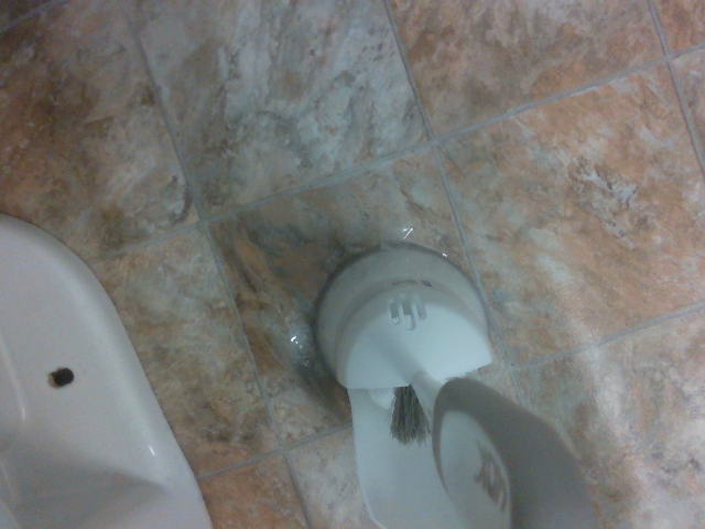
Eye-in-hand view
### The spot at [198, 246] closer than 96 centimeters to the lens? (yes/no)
yes

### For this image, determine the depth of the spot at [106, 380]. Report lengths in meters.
0.504 meters

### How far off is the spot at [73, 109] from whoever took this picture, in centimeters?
49.4 centimeters

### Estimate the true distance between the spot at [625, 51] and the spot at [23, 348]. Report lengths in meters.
0.495 meters

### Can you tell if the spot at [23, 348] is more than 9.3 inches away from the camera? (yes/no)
yes

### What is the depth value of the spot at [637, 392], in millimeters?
518 millimeters

